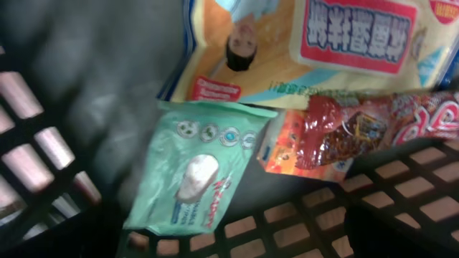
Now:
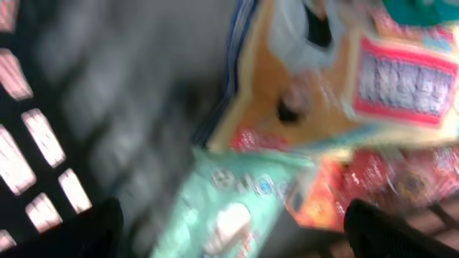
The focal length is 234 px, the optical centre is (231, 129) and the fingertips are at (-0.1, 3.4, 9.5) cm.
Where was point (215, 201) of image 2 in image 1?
[182, 150]
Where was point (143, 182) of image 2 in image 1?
[121, 139]
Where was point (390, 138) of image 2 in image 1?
[344, 84]
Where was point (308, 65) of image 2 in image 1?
[251, 10]
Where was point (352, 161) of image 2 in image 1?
[307, 108]
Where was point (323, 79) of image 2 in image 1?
[265, 23]
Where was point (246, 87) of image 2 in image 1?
[198, 40]
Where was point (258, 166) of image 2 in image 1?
[222, 117]
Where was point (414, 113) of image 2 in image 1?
[367, 58]
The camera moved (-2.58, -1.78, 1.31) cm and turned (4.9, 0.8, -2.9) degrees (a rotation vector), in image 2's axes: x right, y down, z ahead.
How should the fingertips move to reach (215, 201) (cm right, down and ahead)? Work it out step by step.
Match in image 1: (182, 150)
Lens distortion: small
Corrected for the turn = (182, 150) rotated by (-4.9, -0.8, 2.9) degrees = (176, 168)
Shift in x = 176 - 215 = -39 px
Pixels from centre = 176 - 231 = -55 px
Depth = (focal length * move right - pixels from centre * move ahead) / shift = (234 * (-2.58) - (-55) * 1.31) / (-39) = (-603.72 - (-72.05)) / (-39) = -531.67 / (-39) = 13.6 cm
Right of the camera = (x - centre x) * depth / focal length = (215 - 231) * 13.6 / 234 = -0.9 cm
Down from the camera = (y - centre y) * depth / focal length = (201 - 129) * 13.6 / 234 = 4.2 cm
From the fingertips = (right, down, depth) - fingertips = (-0.9, 4.2, 13.6) - (-0.1, 3.4, 9.5) = (-0.8, 0.8, 4.1) cm
Between the fingers? no
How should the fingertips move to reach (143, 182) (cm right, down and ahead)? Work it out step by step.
Match in image 1: (121, 139)
Lens distortion: small
Corrected for the turn = (121, 139) rotated by (-4.9, -0.8, 2.9) degrees = (115, 154)
Shift in x = 115 - 143 = -28 px
Pixels from centre = 115 - 231 = -116 px
Depth = (focal length * move right - pixels from centre * move ahead) / shift = (234 * (-2.58) - (-116) * 1.31) / (-28) = (-603.72 - (-151.96)) / (-28) = -451.76 / (-28) = 16.1 cm
Right of the camera = (x - centre x) * depth / focal length = (143 - 231) * 16.1 / 234 = -6.1 cm
Down from the camera = (y - centre y) * depth / focal length = (182 - 129) * 16.1 / 234 = 3.6 cm
From the fingertips = (right, down, depth) - fingertips = (-6.1, 3.6, 16.1) - (-0.1, 3.4, 9.5) = (-6.0, 0.2, 6.6) cm
Between the fingers? no
